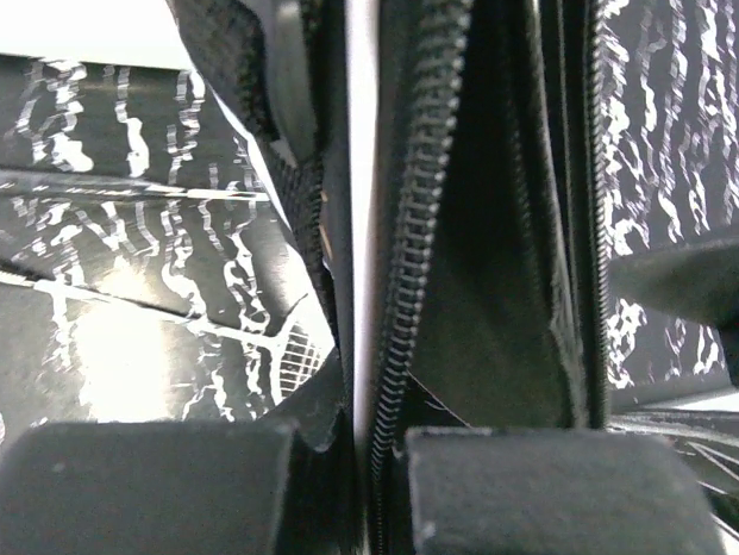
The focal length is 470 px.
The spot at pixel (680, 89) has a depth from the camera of 0.604 m.
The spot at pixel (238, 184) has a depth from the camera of 0.443 m.
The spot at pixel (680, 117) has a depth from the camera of 0.606 m.
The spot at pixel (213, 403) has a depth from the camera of 0.447 m.
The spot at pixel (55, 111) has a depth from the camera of 0.395 m.
